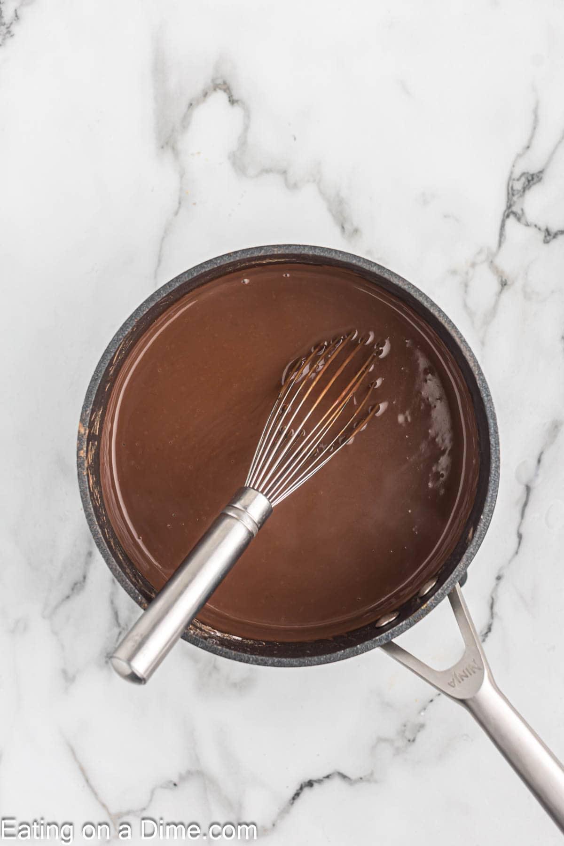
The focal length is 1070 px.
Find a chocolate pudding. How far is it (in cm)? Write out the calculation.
Location: (224, 420)
Endpoints: (133, 349), (447, 555)
Span in the image = √((447 - 133)² + (555 - 349)²) = 376 px
Physical span ≈ 19.1 cm
Distance = focal length × physical span / span in the image = 1070 × 19.1 / 376 = 54.4 cm
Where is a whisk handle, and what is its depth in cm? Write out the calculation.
Location: (189, 587)
Endpoints: (121, 677), (261, 494)
Span in the image = √((261 - 121)² + (677 - 494)²) = 230 px
Physical span ≈ 9.7 cm
Distance = focal length × physical span / span in the image = 1070 × 9.7 / 230 = 45.1 cm
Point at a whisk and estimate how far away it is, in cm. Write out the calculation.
Location: (270, 477)
Endpoints: (126, 677), (372, 335)
Span in the image = √((372 - 126)² + (677 - 335)²) = 421 px
Physical span ≈ 21.2 cm
Distance = focal length × physical span / span in the image = 1070 × 21.2 / 421 = 53.9 cm
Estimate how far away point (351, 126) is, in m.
0.576
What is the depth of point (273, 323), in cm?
53.8
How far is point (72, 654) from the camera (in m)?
0.577
